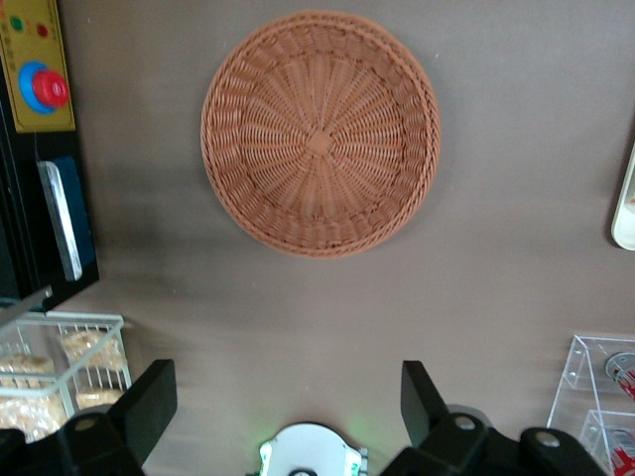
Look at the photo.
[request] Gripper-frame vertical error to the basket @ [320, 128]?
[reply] Go 5.6 inches up.
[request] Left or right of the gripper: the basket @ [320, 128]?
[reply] My answer: right.
